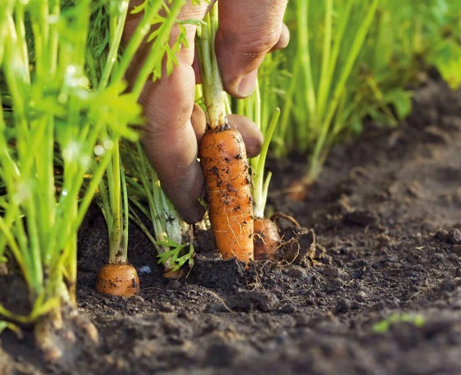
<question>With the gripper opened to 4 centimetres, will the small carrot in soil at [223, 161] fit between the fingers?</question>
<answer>yes</answer>
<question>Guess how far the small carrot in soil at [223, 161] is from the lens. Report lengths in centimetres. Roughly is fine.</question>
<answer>The camera is 35 centimetres from the small carrot in soil at [223, 161].</answer>
